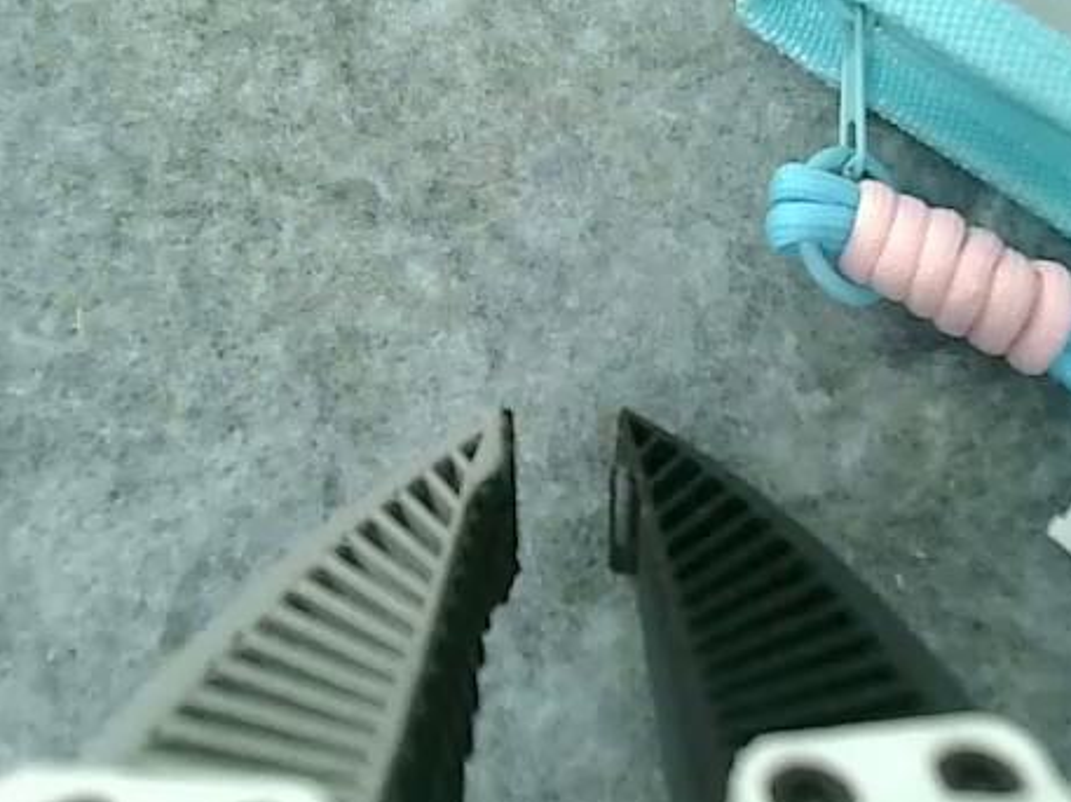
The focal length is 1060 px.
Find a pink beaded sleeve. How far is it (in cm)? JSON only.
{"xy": [962, 270], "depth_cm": 14.0}
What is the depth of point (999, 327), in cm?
14.2
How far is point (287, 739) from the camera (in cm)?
8.1
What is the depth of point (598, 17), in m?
0.17
